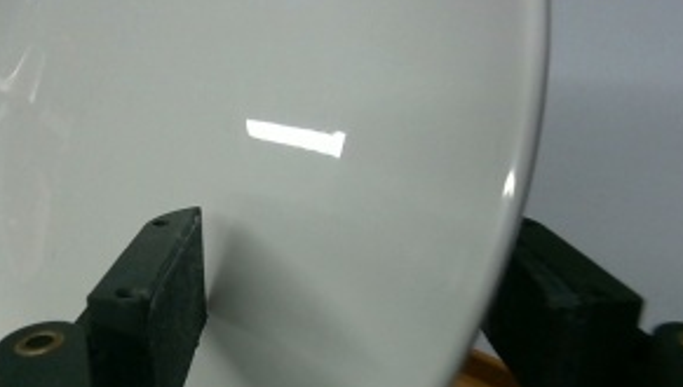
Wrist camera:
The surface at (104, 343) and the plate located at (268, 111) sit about 6.4 cm from each other.
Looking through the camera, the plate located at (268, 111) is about 11.3 cm away.
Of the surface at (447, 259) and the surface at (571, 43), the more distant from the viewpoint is the surface at (571, 43).
